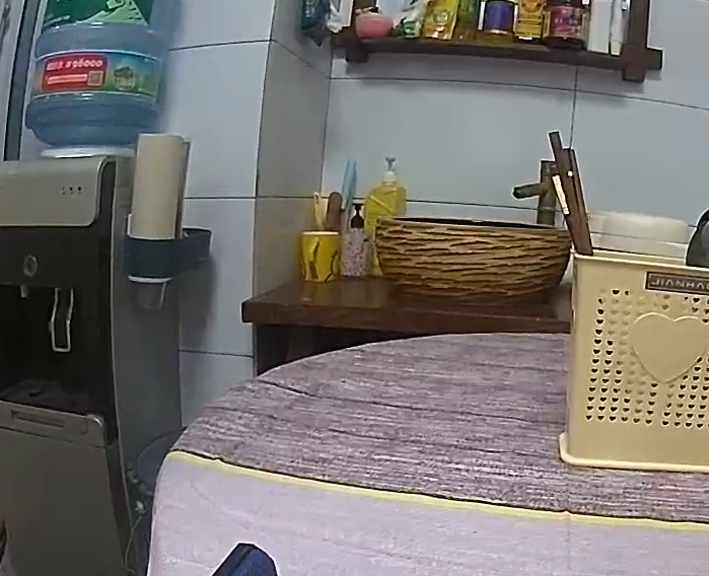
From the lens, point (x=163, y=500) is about 14.7 inches away.
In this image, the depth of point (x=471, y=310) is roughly 40.7 inches.
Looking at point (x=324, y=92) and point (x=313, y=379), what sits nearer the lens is point (x=313, y=379).
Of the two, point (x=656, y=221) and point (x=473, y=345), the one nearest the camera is point (x=473, y=345).
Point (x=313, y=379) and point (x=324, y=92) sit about 39.4 inches from each other.
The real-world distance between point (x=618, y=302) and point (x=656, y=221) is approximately 23.8 inches.
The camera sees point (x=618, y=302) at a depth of 15.5 inches.
